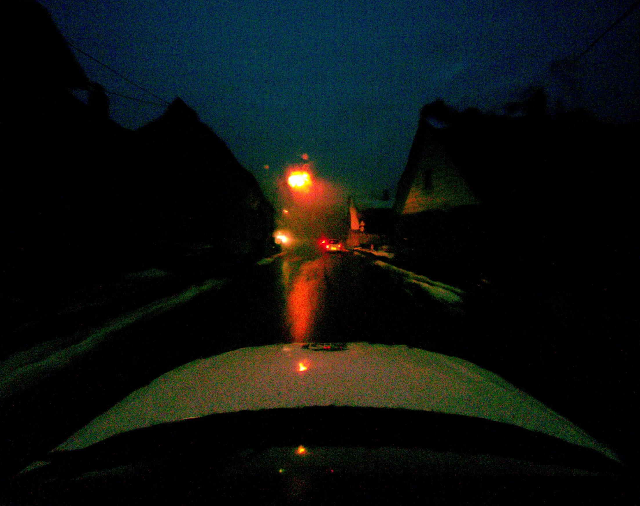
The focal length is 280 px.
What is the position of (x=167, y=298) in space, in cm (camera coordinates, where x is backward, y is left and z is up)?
(-649, 349, -101)

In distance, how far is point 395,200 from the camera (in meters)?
16.0

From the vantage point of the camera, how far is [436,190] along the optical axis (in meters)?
12.3

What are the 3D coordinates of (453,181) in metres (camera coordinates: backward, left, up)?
(-11.11, -5.35, 2.81)

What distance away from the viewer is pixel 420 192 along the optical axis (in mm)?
13529

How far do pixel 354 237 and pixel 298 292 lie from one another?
28950 mm

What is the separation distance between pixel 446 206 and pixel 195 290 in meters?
9.92

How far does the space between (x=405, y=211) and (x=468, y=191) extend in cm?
491

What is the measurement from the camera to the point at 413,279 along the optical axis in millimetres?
9925

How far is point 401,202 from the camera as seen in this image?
1572cm

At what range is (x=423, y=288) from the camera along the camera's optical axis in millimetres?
8425

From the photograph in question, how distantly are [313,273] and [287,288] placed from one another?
12.6 ft

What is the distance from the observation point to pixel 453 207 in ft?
36.7

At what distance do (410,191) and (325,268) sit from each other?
5970 mm

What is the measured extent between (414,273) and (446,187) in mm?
3767

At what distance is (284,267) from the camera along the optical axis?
43.6 m

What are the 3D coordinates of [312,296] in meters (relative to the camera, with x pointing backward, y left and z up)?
(-7.22, 0.19, -1.09)

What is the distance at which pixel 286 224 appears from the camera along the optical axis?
43.4 m
